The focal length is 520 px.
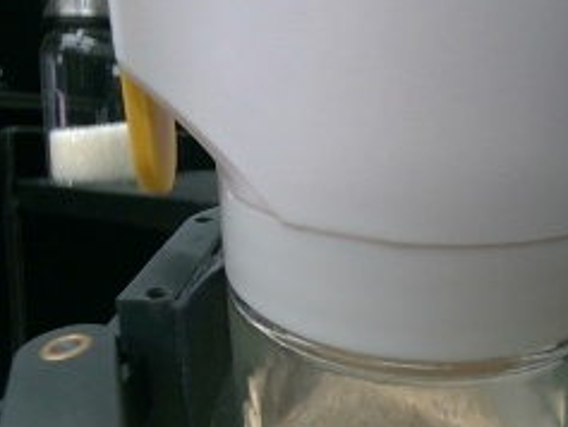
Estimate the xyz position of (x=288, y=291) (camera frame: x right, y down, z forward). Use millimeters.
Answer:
(1, 10, 66)

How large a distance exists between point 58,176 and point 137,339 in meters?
0.245

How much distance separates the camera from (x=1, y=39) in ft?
3.972

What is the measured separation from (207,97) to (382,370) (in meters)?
0.038

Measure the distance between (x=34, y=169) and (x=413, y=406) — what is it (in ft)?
0.976

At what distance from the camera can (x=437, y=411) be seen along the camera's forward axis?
6.5 cm

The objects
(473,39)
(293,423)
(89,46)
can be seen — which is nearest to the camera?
(473,39)

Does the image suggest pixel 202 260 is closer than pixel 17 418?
No

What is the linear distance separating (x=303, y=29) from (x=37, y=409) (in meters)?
0.051

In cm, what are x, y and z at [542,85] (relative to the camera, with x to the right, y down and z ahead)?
(2.6, -1.3, 5.0)

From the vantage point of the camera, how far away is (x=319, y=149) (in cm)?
5.5

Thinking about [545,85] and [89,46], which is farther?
[89,46]

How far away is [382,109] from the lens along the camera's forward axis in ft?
0.170

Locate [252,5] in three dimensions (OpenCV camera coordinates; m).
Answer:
(-0.003, -0.021, 0.052)

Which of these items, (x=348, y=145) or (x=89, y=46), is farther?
(x=89, y=46)

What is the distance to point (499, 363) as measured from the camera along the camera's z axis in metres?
0.062

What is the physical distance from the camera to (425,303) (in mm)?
59

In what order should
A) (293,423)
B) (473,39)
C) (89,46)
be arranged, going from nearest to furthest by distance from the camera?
(473,39) → (293,423) → (89,46)

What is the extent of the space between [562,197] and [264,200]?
3.4 centimetres

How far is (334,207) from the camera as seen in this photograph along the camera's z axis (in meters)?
0.057

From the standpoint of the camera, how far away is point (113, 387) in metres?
0.066

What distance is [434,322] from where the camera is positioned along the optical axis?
6.0cm

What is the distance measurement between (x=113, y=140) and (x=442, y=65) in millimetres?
257
